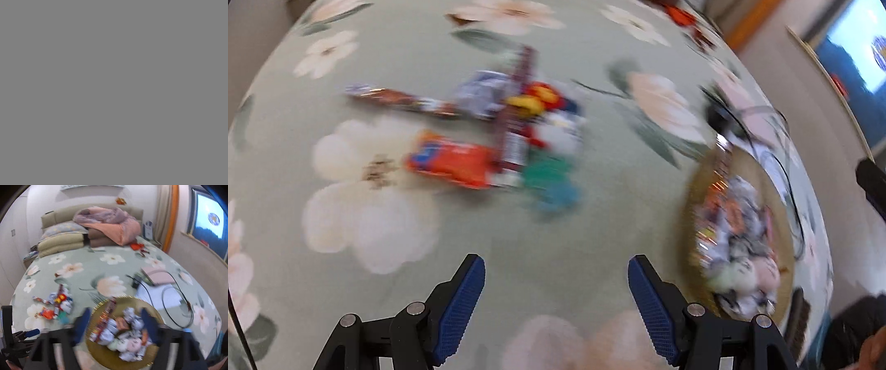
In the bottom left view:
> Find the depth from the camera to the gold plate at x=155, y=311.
The range from the camera to the gold plate at x=155, y=311 is 28.4 cm.
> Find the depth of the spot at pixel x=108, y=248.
The range from the camera to the spot at pixel x=108, y=248 is 85.7 cm.
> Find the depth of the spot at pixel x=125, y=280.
The range from the camera to the spot at pixel x=125, y=280 is 50.2 cm.
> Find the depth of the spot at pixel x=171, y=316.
The range from the camera to the spot at pixel x=171, y=316 is 33.8 cm.
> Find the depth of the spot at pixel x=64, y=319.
The range from the camera to the spot at pixel x=64, y=319 is 28.7 cm.
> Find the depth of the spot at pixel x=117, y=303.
The range from the camera to the spot at pixel x=117, y=303 is 31.6 cm.
